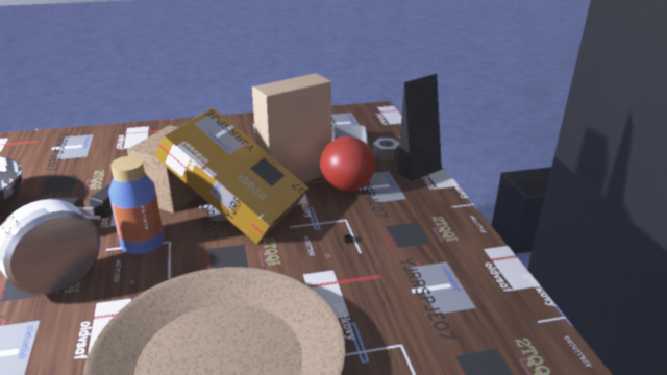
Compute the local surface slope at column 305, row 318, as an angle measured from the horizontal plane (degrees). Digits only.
25
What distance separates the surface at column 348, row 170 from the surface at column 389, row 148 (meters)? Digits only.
0.123
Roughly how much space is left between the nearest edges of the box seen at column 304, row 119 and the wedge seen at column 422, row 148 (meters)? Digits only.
0.087
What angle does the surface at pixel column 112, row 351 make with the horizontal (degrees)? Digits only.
25
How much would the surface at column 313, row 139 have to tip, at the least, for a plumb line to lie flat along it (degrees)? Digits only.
0
